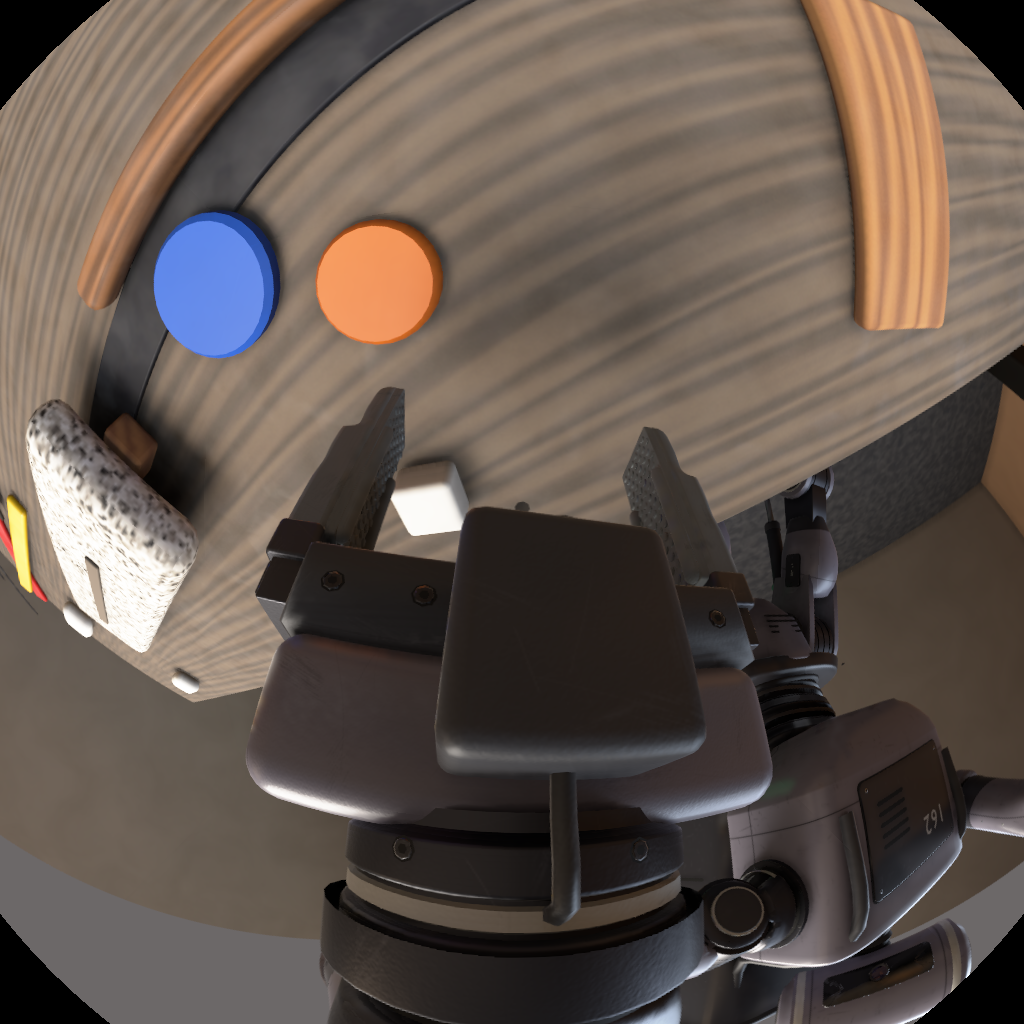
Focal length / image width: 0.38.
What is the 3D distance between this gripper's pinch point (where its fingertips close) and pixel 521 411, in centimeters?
6.8

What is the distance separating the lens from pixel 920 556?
50.16 inches

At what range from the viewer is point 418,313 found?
169 mm

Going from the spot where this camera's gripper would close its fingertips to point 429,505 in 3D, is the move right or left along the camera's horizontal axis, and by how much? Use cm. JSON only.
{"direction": "left", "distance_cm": 5.3}

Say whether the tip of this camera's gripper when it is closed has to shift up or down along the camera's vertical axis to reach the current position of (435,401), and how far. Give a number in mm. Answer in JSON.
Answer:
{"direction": "up", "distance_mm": 31}

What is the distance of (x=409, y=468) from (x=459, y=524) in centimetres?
4.8

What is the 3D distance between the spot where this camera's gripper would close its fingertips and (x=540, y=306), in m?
0.074

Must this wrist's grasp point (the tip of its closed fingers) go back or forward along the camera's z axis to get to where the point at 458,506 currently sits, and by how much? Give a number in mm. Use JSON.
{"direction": "forward", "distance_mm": 81}

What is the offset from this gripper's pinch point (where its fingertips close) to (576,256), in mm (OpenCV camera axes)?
(27, -90, 2)

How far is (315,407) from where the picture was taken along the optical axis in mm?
215

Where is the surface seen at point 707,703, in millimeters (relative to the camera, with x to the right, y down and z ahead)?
(36, 35, 60)

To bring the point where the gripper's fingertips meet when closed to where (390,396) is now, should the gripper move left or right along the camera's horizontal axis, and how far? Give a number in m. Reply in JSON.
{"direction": "left", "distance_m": 0.048}

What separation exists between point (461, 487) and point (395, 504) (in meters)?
0.043

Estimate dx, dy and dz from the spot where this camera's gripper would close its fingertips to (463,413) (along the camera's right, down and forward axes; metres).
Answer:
(-0.032, -0.025, 0.064)

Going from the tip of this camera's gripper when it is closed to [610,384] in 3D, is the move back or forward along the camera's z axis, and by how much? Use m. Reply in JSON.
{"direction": "forward", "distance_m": 0.049}

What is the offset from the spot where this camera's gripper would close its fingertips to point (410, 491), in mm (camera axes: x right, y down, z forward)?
(-64, 19, 71)

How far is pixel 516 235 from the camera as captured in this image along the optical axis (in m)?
0.151

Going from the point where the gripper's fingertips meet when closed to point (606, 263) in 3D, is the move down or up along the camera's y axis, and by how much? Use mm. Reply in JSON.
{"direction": "up", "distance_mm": 88}

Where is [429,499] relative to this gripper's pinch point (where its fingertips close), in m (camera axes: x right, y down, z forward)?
(-0.053, 0.024, 0.073)

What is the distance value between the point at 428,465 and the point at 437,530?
41mm
